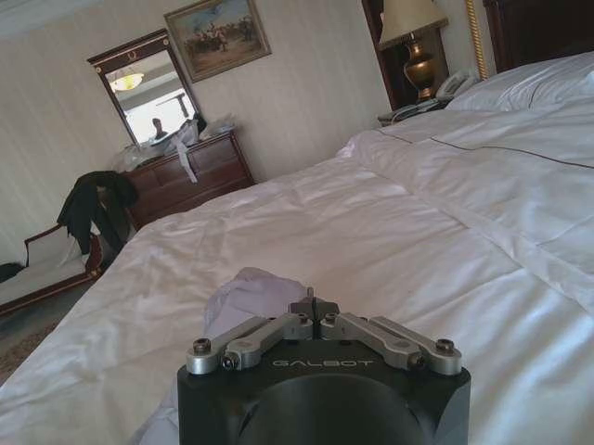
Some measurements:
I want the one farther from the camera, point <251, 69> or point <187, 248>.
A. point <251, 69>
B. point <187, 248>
A

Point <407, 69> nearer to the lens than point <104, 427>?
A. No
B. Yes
A

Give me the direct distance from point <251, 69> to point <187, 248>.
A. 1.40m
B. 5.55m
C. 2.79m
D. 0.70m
C

